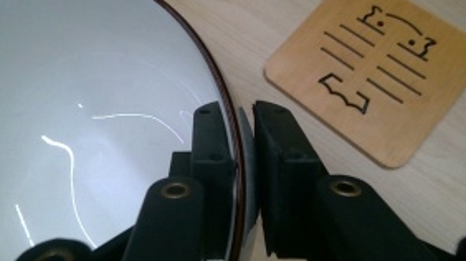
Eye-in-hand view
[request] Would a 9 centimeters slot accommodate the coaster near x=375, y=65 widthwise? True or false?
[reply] false
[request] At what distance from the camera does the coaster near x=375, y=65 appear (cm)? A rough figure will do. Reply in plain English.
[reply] Estimated at 31 centimeters.
